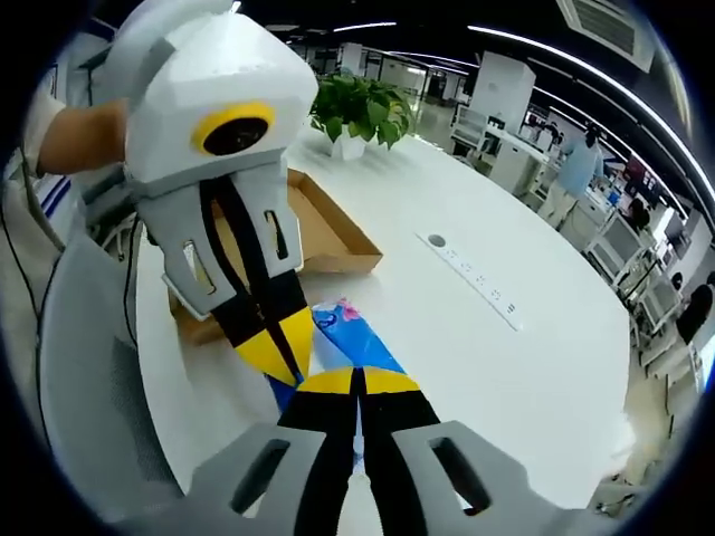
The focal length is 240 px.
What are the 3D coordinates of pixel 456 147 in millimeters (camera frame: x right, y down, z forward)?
(1467, -1746, 3022)

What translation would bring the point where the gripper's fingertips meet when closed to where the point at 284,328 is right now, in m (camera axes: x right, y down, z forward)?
(-0.051, -0.021, -0.009)

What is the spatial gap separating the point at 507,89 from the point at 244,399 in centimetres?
590.4

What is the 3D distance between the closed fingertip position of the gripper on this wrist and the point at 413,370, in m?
0.194

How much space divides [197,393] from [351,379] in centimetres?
26.5

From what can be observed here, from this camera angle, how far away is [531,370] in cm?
29.1

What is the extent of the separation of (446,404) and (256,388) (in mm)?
245

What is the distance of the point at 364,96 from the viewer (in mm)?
534

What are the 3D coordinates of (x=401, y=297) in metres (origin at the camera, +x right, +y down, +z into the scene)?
(0.069, 0.054, 0.371)

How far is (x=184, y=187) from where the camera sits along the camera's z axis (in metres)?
0.076

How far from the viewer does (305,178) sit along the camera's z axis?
50.6 cm

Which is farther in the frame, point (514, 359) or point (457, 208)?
point (457, 208)

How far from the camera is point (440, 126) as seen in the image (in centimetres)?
406.7

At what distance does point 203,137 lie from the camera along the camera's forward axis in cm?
4.8

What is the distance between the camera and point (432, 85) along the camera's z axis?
4437mm

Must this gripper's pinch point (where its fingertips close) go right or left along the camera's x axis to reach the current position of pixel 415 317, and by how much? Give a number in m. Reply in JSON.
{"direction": "right", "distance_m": 0.075}

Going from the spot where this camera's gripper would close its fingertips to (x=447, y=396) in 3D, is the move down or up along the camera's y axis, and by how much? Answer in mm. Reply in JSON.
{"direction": "down", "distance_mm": 123}

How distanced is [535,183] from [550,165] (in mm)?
340

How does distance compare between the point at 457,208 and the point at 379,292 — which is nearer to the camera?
the point at 379,292

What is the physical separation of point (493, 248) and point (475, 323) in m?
0.241

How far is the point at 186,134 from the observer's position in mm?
43

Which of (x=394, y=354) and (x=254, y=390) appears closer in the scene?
(x=254, y=390)

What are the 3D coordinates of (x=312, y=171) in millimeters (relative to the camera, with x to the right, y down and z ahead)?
(-135, -269, 639)

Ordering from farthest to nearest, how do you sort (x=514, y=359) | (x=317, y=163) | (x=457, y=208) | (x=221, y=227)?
1. (x=317, y=163)
2. (x=457, y=208)
3. (x=221, y=227)
4. (x=514, y=359)

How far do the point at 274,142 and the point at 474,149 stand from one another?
331.5cm

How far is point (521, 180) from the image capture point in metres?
2.347

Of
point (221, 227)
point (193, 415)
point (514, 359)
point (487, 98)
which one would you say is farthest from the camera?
point (487, 98)
